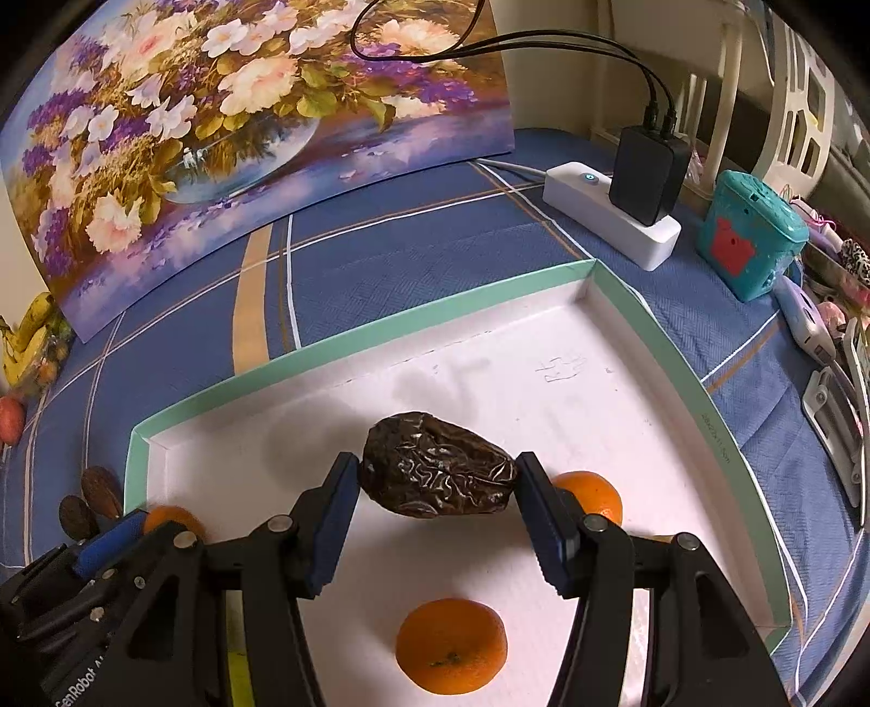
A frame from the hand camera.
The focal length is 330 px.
Would the wrinkled dark-brown date-like fruit seen at x=424, y=467 make it through a 2.3 centimetres-wide passage? -> No.
Quick question, how long is the wrinkled dark-brown date-like fruit seen at x=424, y=467? (Unit: cm) Use a full sentence. -> Judging from the image, the wrinkled dark-brown date-like fruit seen at x=424, y=467 is about 5 centimetres long.
